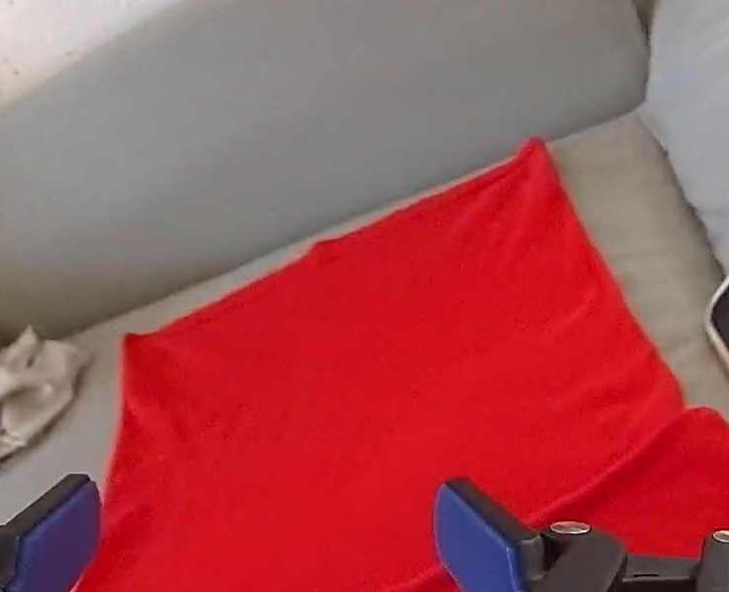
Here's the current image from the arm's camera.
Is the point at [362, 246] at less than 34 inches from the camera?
yep
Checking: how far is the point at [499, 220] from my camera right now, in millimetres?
544 millimetres
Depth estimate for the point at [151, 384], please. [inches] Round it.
23 inches
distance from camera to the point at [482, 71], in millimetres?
632 millimetres
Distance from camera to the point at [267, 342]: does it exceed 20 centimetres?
yep
